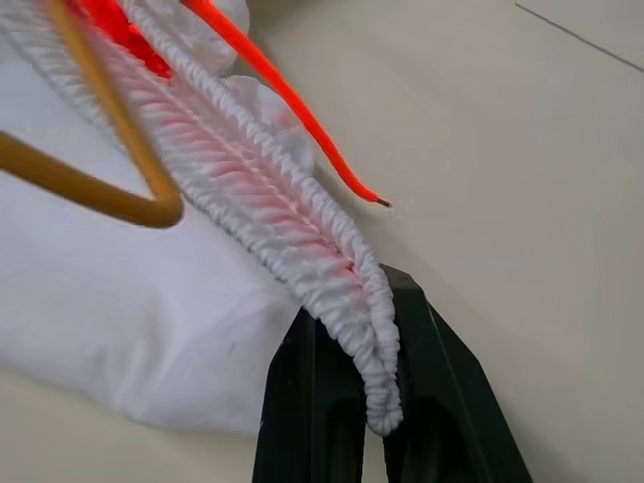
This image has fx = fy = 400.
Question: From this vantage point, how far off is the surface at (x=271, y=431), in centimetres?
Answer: 5.5 centimetres

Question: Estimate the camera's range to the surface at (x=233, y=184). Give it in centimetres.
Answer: 8.1 centimetres

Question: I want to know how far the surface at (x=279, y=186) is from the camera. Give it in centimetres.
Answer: 8.3 centimetres

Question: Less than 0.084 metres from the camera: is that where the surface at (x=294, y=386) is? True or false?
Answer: true

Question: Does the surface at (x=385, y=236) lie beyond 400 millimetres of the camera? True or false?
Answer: false

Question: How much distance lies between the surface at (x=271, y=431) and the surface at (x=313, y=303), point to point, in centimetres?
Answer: 2.1 centimetres

